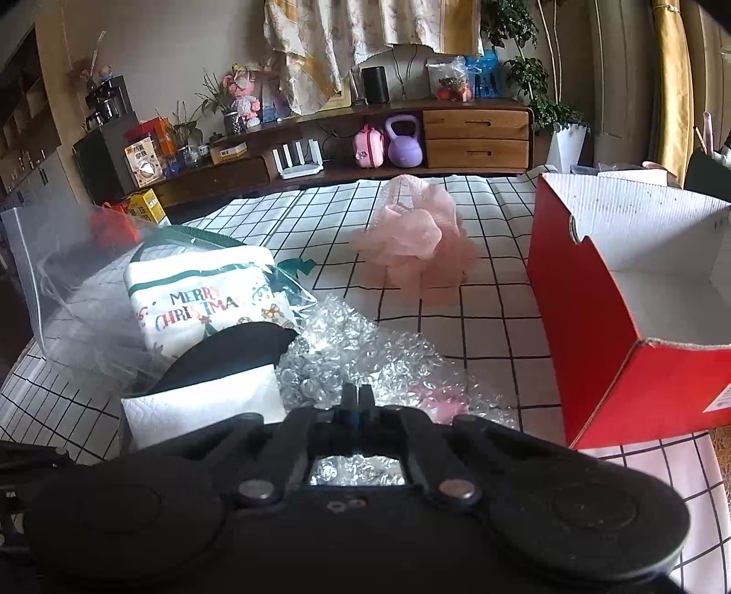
camera to point <624, 438> longer than camera to point <118, 154>? Answer yes or no. No
I need to know: is point <482, 246> nearer the camera than point <586, 368> is? Answer yes or no. No
what is distance of point <501, 358> to the camera
In centimetres, please. Around 24.3 cm.
Which one is more in the foreground, point <368, 201> or point <532, 548>? Point <532, 548>.
